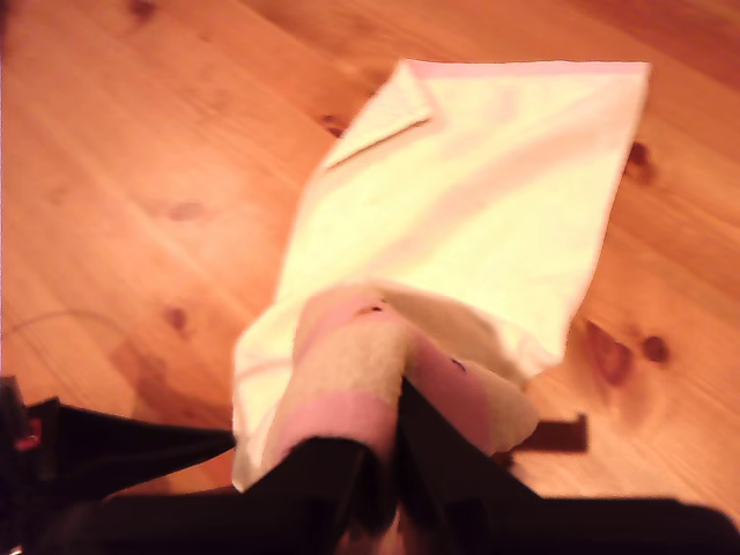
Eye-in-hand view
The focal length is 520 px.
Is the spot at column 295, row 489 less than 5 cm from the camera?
No.
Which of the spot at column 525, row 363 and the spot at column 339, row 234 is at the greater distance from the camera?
The spot at column 339, row 234.
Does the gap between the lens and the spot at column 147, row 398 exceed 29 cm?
Yes.
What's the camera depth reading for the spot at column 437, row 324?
Roughly 33.1 cm.
